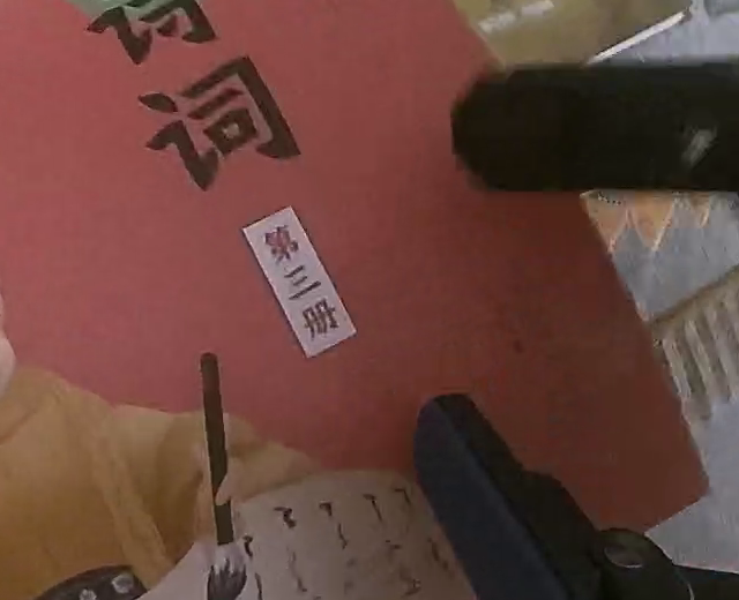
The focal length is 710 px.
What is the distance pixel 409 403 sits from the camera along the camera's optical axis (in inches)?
4.91

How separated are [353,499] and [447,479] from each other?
1.9cm

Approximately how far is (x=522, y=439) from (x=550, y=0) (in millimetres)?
121

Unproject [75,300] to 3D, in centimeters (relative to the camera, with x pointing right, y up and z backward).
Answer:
(-4.7, -0.1, -10.7)

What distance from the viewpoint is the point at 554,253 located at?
14.0 cm

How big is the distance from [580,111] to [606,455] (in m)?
0.069

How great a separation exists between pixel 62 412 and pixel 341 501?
4.8 centimetres

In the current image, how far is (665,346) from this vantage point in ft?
0.570

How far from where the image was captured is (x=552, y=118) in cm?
10.2

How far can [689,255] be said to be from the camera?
187 millimetres

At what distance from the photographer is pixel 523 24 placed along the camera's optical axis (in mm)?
176

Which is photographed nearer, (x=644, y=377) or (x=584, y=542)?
(x=584, y=542)

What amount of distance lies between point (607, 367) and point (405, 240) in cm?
5.0

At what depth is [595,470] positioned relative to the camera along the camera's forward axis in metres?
0.133

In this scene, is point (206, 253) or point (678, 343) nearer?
point (206, 253)

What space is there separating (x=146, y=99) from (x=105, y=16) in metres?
0.021

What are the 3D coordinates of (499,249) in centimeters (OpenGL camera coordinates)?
(2.5, 0.9, -13.7)

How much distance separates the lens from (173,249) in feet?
0.379

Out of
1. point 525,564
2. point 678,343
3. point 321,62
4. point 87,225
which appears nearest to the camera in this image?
point 525,564

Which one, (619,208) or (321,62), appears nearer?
(321,62)

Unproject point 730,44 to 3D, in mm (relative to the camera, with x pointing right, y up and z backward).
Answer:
(143, 86, -232)

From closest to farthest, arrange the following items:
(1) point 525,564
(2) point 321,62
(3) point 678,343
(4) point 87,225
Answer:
1. (1) point 525,564
2. (4) point 87,225
3. (2) point 321,62
4. (3) point 678,343

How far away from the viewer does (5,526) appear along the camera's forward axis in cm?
9.3
